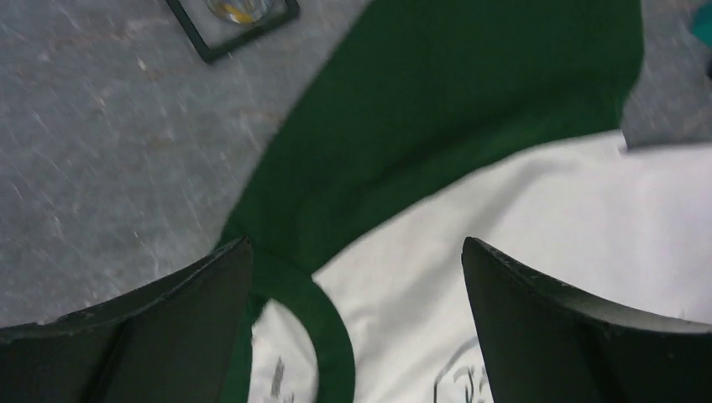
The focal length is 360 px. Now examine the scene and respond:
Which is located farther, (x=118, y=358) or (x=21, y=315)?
(x=21, y=315)

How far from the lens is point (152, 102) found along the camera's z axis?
22.4 centimetres

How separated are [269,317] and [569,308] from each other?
20.0 centimetres

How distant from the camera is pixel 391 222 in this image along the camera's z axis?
0.252m

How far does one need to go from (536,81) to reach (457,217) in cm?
11.5

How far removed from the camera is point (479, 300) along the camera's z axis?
128mm

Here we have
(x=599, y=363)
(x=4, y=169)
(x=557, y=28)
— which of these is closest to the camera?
(x=599, y=363)

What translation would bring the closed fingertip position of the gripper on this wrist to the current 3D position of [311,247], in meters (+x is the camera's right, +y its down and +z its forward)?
(-0.031, 0.011, 0.090)

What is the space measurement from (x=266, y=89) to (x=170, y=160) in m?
0.075

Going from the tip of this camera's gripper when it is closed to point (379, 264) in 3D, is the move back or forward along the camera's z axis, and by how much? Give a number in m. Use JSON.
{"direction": "forward", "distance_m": 0.102}

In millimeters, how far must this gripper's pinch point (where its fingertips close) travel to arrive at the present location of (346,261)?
101

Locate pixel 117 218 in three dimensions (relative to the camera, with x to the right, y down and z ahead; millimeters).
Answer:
(-151, 10, 222)

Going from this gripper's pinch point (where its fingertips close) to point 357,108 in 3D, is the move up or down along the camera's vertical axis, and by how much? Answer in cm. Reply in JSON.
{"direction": "up", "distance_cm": 8.1}

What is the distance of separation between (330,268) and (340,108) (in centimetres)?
10.7

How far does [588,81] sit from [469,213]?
13.6cm

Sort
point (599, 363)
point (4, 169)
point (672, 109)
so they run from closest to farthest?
point (599, 363) < point (4, 169) < point (672, 109)

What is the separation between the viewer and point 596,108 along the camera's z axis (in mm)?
274

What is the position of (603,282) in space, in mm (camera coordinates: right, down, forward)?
(189, 63, 282)

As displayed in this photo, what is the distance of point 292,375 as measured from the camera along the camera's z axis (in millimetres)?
243

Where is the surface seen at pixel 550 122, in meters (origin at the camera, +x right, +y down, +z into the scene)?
(0.139, -0.059, 0.267)

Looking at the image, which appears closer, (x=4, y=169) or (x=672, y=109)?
(x=4, y=169)

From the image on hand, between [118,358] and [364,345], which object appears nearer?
[118,358]

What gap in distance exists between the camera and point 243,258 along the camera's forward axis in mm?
136

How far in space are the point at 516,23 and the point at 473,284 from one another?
0.215 metres

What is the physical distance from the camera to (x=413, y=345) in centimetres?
25.7

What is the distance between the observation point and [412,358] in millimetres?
257

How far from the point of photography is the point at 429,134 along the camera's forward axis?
252 millimetres
